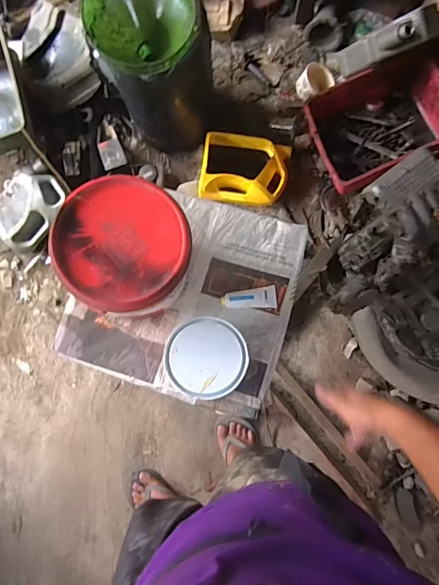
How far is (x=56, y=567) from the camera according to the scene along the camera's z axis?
1362 mm

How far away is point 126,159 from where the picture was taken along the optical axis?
4.859 feet

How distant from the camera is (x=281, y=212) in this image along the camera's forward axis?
5.016 feet

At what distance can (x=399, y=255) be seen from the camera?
3.367ft

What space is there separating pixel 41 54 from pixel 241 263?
4.308 feet

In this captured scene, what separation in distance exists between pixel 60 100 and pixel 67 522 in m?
1.422

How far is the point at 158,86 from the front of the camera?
4.014 feet

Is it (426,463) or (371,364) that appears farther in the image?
(371,364)

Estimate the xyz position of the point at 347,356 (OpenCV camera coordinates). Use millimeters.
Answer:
(437, 219, 1442)

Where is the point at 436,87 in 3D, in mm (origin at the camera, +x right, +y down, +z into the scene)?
(719, -679, 1397)

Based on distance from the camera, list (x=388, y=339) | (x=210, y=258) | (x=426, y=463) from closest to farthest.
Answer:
(x=426, y=463)
(x=210, y=258)
(x=388, y=339)

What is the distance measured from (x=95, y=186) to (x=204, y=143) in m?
1.003

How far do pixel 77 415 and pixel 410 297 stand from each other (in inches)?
43.85

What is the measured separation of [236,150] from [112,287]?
108.7 cm

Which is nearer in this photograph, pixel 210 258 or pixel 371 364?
pixel 210 258

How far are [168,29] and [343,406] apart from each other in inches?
36.82

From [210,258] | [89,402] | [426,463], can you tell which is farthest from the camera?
[89,402]

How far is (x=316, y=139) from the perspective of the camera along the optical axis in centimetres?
144.0

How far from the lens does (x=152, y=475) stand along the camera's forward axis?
1387 mm

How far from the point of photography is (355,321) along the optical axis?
4.499 ft

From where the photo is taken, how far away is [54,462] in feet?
4.607

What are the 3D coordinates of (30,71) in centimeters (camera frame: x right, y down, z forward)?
(-67.1, -78.6, 150.0)
